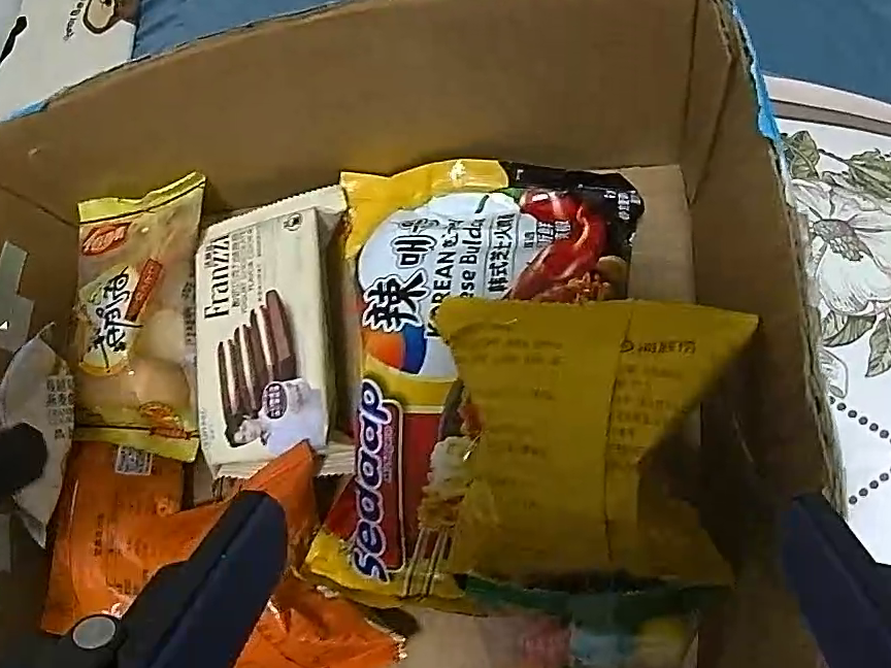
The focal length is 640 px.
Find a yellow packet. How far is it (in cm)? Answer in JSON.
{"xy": [575, 391], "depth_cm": 15.1}
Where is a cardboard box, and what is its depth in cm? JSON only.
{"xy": [598, 69], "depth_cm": 19.5}
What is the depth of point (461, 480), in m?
0.193
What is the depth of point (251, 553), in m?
0.092
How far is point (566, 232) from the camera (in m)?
0.220
